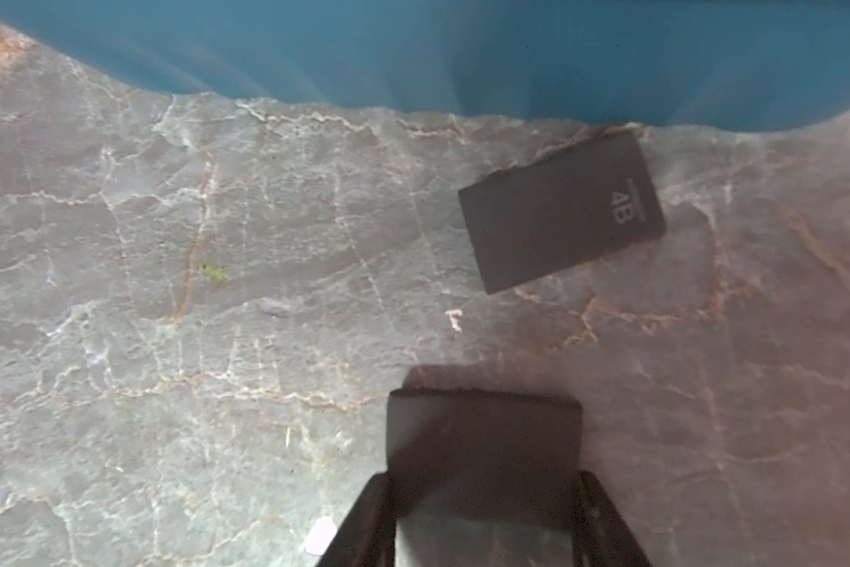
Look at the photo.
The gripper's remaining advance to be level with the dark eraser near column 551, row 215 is 1.2 in.
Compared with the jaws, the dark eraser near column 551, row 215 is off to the right.
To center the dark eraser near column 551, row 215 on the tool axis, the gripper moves 0.6 in right and 2.1 in up.
